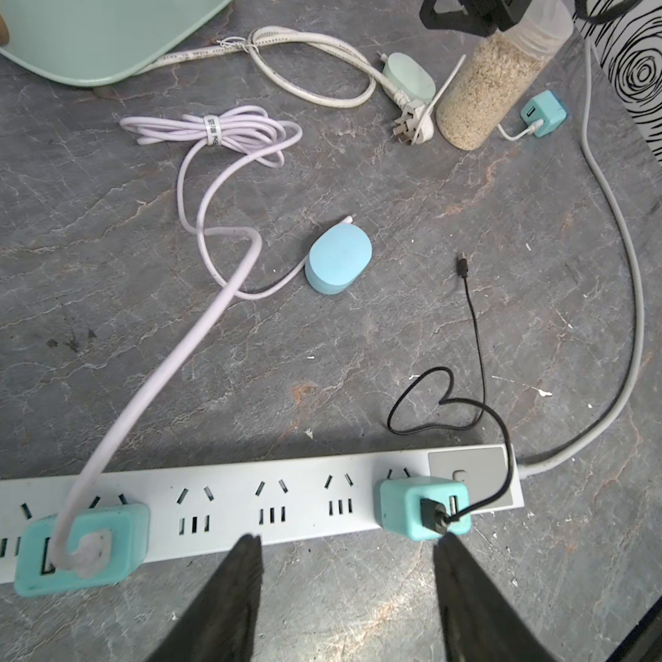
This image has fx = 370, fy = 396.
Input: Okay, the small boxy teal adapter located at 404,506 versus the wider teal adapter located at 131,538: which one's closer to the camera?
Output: wider teal adapter
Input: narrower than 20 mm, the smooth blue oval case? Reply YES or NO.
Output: NO.
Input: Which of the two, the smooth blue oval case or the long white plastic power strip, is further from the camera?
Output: smooth blue oval case
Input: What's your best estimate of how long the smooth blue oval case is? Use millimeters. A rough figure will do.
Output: 62
